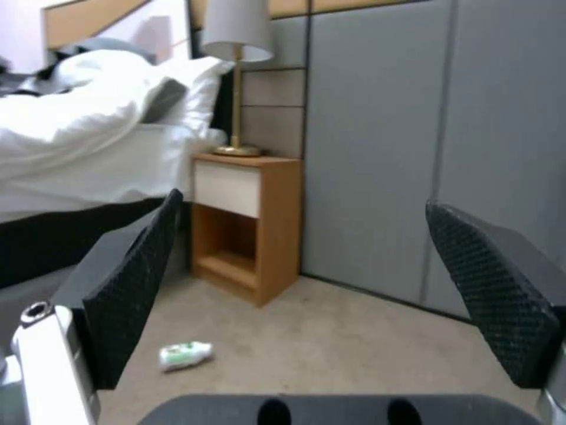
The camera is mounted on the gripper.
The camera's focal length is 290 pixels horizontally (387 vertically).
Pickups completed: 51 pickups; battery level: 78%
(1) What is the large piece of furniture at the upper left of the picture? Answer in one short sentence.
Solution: It is a bed with white bedding.
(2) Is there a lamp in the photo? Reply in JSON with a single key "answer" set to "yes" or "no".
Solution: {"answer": "yes"}
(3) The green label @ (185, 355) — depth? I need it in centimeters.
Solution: 78.9
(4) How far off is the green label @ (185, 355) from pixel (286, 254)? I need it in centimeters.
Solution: 55.9
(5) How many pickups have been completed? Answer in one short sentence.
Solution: 51 pickups have been completed.
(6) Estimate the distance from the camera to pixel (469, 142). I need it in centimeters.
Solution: 101.5
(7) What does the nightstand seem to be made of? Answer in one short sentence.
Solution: It seems to be made of wood.
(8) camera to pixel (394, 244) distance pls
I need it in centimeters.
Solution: 117.5
